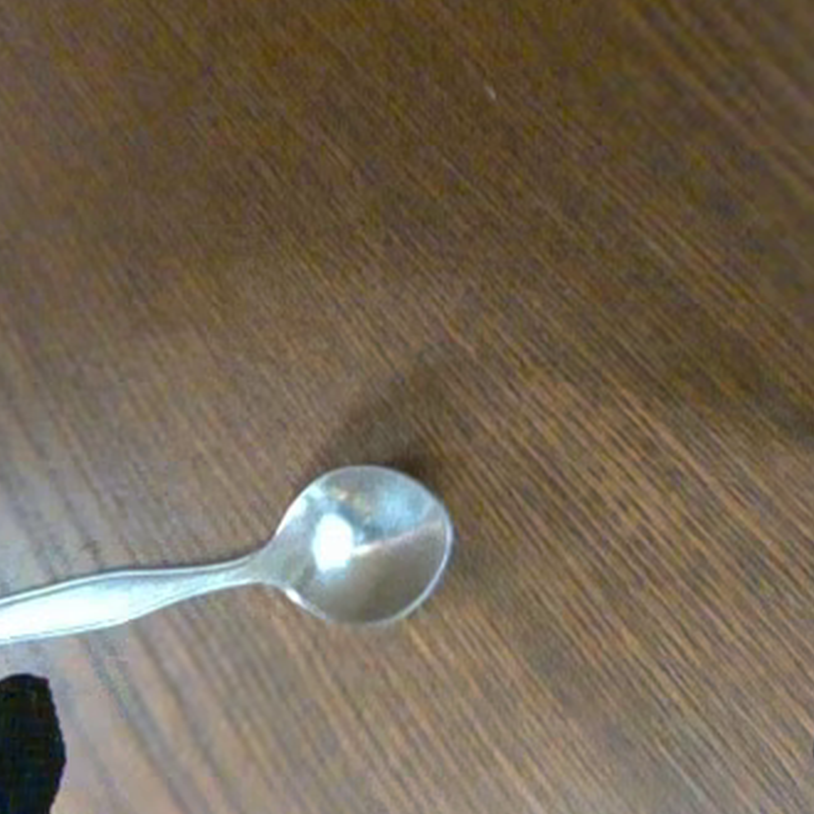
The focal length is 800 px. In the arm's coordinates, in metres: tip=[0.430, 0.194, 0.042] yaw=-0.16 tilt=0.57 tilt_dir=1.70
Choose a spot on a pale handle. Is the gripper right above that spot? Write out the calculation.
Pale handle: pixel (90, 603)
Where the gripper would land: (488, 649)
Gap right in the picture: about -0.078 m
Gap up in the picture: about 0.006 m
Picture right, in the arm's axes = (cos(yaw), sin(yaw)) = (cos(-0.16), sin(-0.16)) = (0.987, -0.159)
Picture up, in the arm's axes = (-sin(yaw), cos(yaw)) = (0.159, 0.987)
Move = gap right * picture right + gap up * picture up = -0.078 * (0.987, -0.159) + 0.006 * (0.159, 0.987) = (-0.076, 0.018) m
New position = tip + move = (0.430, 0.194) + (-0.076, 0.018) = (0.354, 0.212) m
Distance to move = sqrt((-0.076)^2 + 0.018^2) = 0.078 m
Lined up (within 0.02 m)? 0.078 >= 0.02, so no
